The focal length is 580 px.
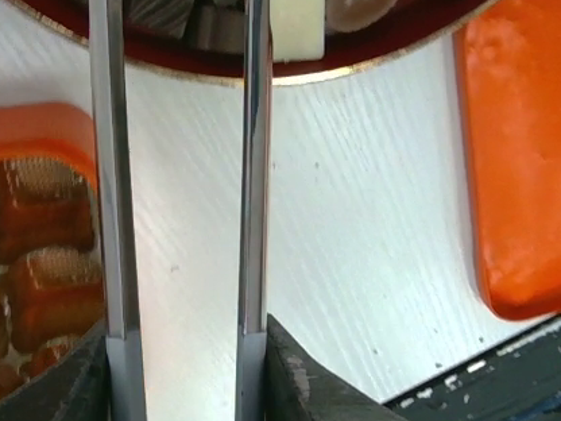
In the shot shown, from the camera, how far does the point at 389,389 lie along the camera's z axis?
353 mm

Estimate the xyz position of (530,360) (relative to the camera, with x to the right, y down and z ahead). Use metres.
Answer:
(0.149, 0.091, 0.370)

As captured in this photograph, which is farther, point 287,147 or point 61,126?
point 287,147

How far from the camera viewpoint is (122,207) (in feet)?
0.346

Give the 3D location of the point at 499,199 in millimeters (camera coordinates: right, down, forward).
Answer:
(107, -5, 309)

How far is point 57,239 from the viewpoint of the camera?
225mm

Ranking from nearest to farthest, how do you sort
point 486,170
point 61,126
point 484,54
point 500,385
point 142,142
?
point 61,126 → point 142,142 → point 484,54 → point 486,170 → point 500,385

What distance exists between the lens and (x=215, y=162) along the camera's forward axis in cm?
26.7

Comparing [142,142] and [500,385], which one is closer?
[142,142]

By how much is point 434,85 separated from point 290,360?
205mm

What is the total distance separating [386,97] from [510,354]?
0.185 m

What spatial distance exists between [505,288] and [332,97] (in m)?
0.152

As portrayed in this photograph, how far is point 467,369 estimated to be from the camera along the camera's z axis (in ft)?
1.186

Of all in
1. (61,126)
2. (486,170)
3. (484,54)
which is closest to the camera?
(61,126)

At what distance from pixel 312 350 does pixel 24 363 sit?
6.23 inches

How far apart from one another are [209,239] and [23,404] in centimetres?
20.2

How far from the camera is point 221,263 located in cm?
28.9

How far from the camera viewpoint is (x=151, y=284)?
0.930 feet

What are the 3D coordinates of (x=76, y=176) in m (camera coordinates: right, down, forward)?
(-0.090, -0.015, 0.249)

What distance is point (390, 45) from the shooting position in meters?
0.241

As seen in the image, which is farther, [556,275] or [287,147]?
[556,275]

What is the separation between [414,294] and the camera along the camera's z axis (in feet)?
1.076

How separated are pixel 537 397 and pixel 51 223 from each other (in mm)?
318
